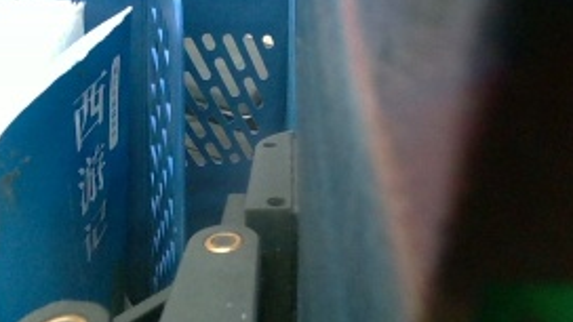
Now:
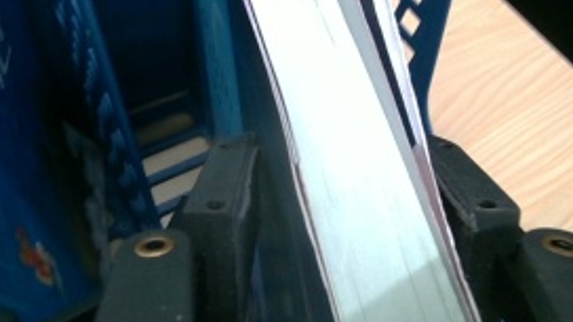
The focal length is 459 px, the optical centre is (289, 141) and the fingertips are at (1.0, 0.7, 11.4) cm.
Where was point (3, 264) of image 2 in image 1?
out of view
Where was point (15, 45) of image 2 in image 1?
[110, 225]
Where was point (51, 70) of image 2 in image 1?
[130, 247]
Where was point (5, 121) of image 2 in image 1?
[77, 292]
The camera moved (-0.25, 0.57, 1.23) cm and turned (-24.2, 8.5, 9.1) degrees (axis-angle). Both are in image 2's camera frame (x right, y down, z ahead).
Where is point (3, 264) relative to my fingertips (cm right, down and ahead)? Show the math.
Match in image 1: out of view, so can't triangulate
Depth by eye ≈ 12.7 cm
Right of the camera = (x − centre x) × depth ÷ focal length = (3 − 289) × 12.7 ÷ 459 = -7.9 cm
Down from the camera = (y − centre y) × depth ÷ focal length = (264 − 141) × 12.7 ÷ 459 = 3.4 cm
From the fingertips = (right, down, depth) − fingertips = (-7.9, 3.4, 12.7) − (1.0, 0.7, 11.4) = (-8.9, 2.7, 1.3) cm
Between the fingers? no
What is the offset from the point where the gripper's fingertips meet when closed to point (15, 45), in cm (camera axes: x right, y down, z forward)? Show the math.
Match in image 1: (110, 225)
Lens distortion: small, but there's too little parallax to triangulate reliably
Depth by eye ≈ 20.2 cm
Right of the camera ≈ -12.2 cm
Down from the camera ≈ -4.3 cm
From the fingertips = (right, down, depth) − fingertips = (-12.2, -4.3, 20.2) − (1.0, 0.7, 11.4) = (-13.2, -5.0, 8.8) cm
Between the fingers? no
